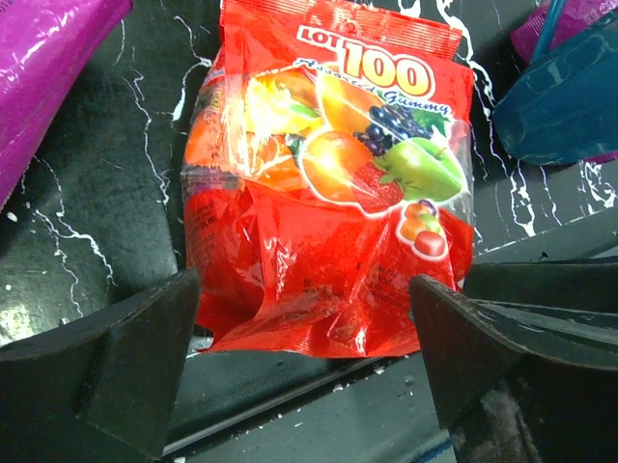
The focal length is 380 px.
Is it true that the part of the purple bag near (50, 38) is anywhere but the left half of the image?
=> no
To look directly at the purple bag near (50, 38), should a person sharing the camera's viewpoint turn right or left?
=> left
